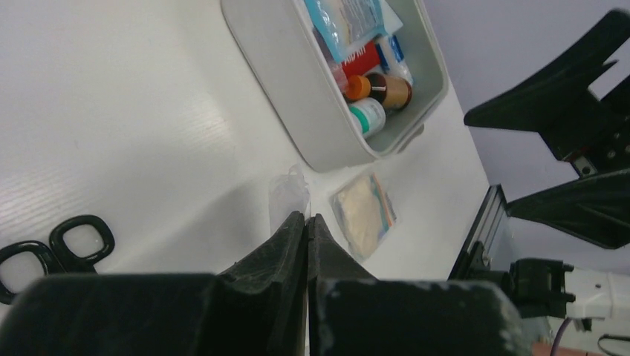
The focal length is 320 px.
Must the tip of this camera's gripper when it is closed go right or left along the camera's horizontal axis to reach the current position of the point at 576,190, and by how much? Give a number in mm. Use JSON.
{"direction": "right", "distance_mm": 162}

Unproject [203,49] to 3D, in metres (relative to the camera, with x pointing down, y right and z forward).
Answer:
(-0.119, -0.104, 0.287)

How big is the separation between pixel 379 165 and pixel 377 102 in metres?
0.098

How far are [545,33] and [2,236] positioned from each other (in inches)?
30.86

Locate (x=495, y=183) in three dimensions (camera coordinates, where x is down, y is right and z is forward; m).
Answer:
(0.005, 0.431, 0.783)

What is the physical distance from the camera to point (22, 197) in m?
0.190

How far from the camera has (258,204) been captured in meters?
0.303

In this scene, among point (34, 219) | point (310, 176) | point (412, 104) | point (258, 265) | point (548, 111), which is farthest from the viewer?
point (412, 104)

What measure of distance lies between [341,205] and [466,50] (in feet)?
1.695

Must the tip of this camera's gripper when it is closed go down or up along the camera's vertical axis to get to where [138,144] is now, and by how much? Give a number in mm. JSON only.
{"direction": "up", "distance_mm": 44}

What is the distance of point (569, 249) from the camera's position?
0.756m

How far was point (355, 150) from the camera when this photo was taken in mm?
305

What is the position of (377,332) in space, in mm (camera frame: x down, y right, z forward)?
(14, 5, 30)

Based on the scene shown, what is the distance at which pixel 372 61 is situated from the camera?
430 millimetres

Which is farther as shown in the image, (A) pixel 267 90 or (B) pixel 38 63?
(A) pixel 267 90

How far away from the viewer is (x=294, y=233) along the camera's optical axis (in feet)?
0.364

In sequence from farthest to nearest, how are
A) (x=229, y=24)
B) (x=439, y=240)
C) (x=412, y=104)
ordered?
(x=439, y=240), (x=412, y=104), (x=229, y=24)

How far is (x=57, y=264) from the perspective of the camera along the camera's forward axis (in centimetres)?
19.3

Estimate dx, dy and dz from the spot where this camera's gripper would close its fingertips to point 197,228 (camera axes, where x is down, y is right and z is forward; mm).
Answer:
(21, -94, 110)

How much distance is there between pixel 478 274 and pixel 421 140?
0.255m

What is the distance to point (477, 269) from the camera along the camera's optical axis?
22.88 inches

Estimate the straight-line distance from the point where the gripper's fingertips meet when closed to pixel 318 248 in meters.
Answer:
0.052

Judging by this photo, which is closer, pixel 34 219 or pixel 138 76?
pixel 34 219

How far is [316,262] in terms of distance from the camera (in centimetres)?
8.7

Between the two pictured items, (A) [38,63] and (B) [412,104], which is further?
(B) [412,104]

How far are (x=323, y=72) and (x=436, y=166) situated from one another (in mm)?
364

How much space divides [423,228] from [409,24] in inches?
11.77
